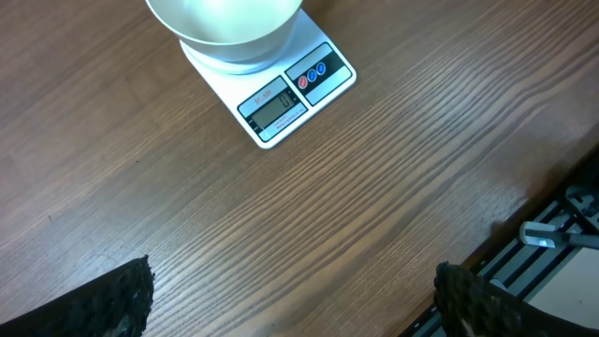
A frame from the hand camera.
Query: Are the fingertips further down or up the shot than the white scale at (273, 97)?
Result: down
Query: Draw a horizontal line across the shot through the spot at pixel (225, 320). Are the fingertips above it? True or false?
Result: true
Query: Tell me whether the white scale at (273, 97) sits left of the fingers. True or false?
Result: true
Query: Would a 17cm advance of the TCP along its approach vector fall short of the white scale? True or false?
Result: true
